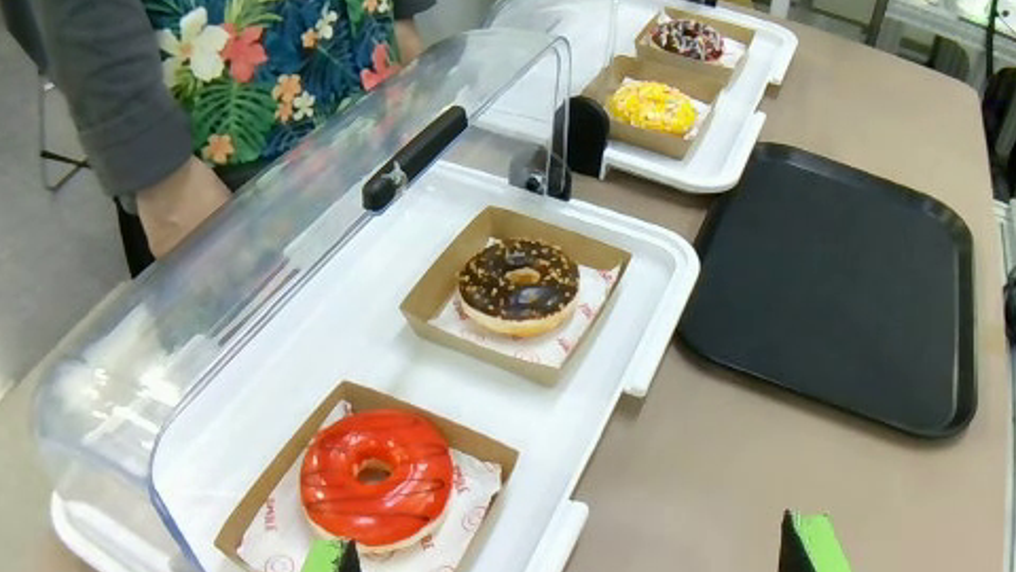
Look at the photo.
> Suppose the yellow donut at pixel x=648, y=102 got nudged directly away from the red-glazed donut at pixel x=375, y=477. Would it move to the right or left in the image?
right
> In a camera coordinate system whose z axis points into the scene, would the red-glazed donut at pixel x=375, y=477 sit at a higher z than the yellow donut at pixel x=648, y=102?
no
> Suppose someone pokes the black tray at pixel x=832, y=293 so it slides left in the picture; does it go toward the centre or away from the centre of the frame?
toward the centre
